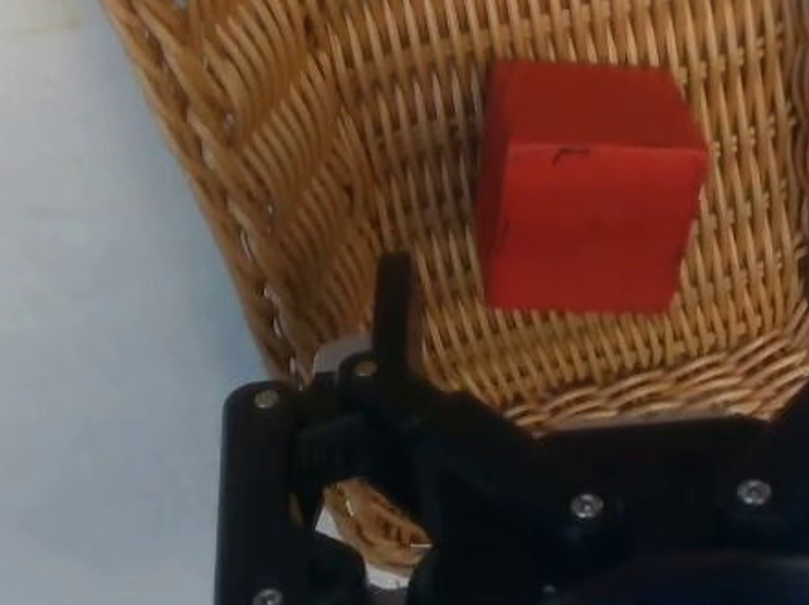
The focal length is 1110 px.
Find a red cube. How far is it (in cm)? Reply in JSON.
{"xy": [593, 151], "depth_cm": 26.2}
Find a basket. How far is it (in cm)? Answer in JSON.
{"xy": [312, 79], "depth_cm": 29.7}
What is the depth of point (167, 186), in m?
0.34
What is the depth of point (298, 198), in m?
0.29
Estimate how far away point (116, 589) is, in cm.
44.5
